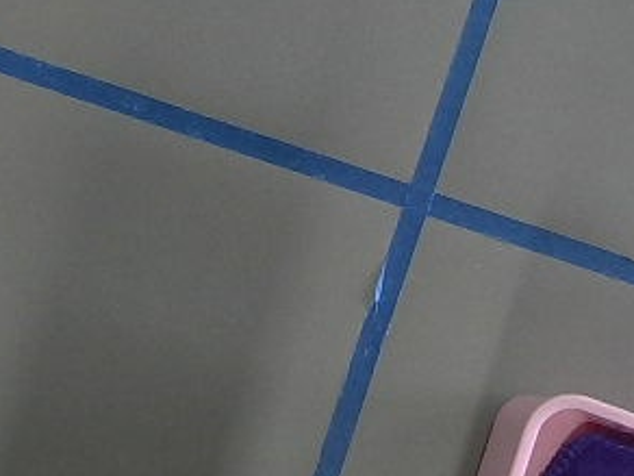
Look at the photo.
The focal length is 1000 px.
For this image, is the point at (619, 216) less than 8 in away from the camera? no
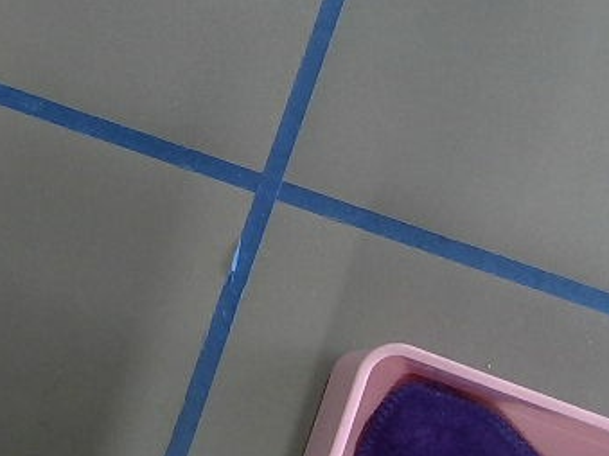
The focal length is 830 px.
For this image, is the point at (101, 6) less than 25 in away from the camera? yes
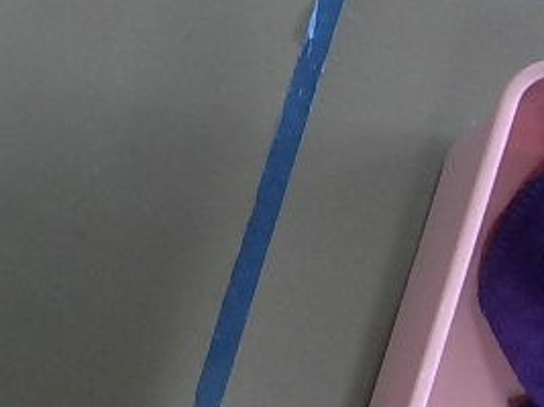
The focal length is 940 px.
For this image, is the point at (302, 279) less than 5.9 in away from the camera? no
